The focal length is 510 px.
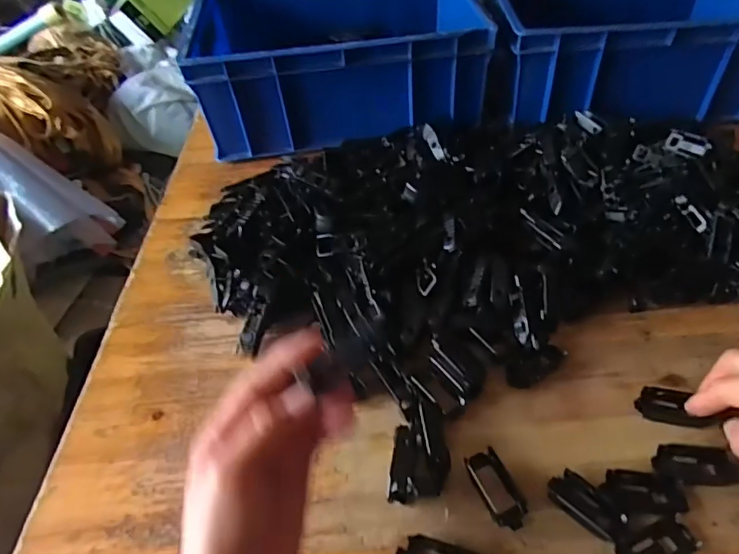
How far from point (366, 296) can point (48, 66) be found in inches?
55.80

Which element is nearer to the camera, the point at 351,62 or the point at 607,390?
the point at 607,390

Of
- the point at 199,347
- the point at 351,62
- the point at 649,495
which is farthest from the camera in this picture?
the point at 351,62

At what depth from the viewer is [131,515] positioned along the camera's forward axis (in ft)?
1.152

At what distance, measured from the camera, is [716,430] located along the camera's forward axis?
338 millimetres

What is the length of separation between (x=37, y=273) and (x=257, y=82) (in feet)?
3.650

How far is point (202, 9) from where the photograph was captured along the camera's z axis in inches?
24.87

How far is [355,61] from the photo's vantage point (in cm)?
54.7

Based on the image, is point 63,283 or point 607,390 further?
point 63,283

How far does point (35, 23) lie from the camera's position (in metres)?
1.298

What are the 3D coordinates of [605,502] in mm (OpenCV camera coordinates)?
(150, 144, 319)

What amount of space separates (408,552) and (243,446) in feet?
0.442

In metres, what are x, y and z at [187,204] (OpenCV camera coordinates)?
(-0.198, -0.080, 0.578)

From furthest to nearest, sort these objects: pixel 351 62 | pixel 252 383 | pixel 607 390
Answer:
pixel 351 62 > pixel 607 390 > pixel 252 383

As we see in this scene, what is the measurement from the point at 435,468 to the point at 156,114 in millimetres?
1439

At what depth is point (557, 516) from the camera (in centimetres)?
32.0

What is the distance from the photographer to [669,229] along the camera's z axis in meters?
0.416

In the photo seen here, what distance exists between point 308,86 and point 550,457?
0.439m

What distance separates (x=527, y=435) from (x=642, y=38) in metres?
0.443

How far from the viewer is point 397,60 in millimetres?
550

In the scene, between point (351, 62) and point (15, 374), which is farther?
point (15, 374)

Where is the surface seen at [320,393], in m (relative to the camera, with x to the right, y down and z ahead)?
(-0.027, 0.066, 0.293)

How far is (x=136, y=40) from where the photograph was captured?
1.546 meters
